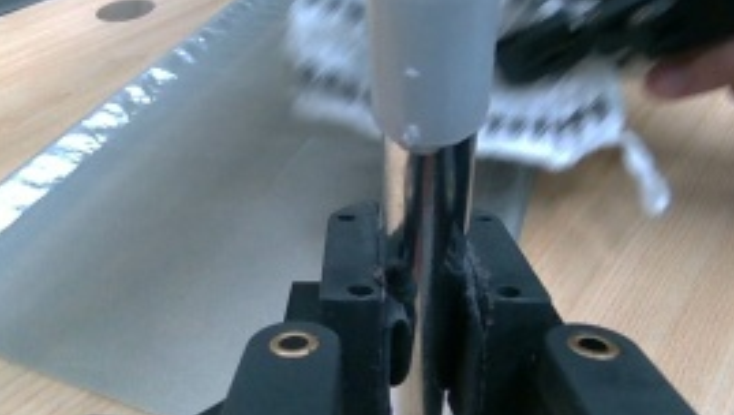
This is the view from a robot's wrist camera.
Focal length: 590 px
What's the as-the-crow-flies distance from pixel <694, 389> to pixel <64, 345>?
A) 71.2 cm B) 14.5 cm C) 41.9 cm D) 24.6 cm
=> D)
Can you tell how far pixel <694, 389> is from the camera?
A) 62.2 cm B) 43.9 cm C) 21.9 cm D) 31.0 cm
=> C)
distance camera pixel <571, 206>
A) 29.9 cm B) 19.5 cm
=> A)
